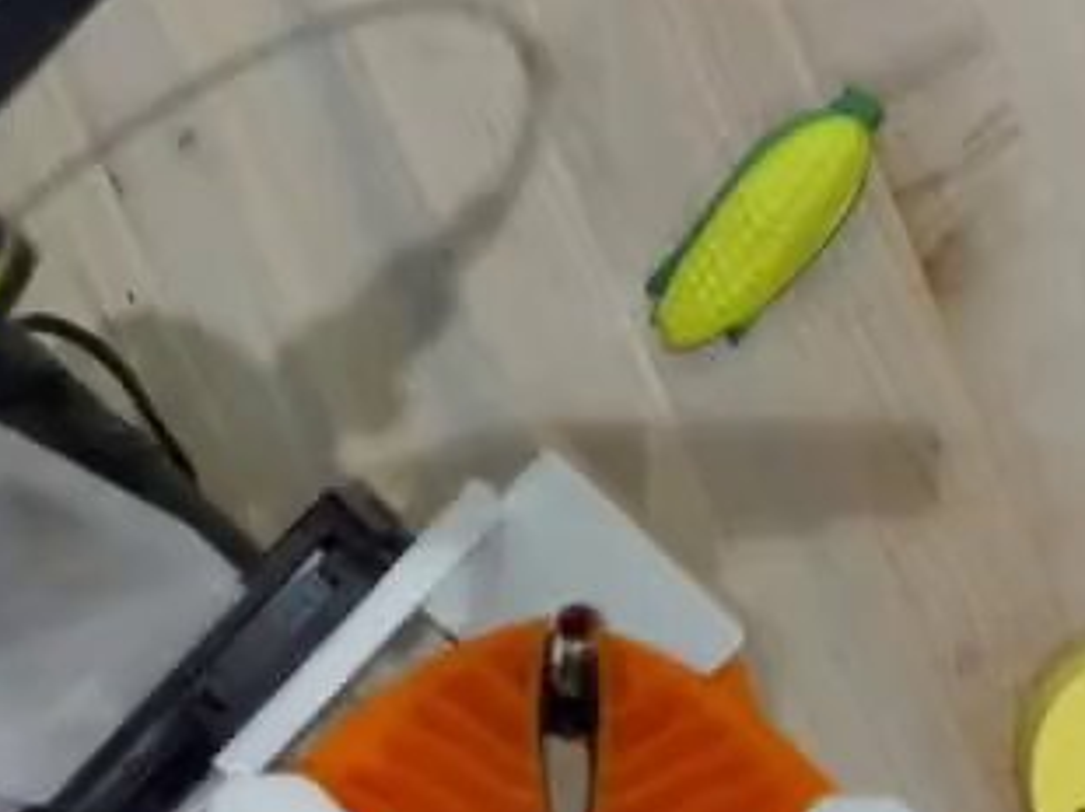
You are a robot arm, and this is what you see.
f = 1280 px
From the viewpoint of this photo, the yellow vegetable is 15.0 inches away.
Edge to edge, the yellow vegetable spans 1.5 inches.
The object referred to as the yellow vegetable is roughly 3.7 inches long.
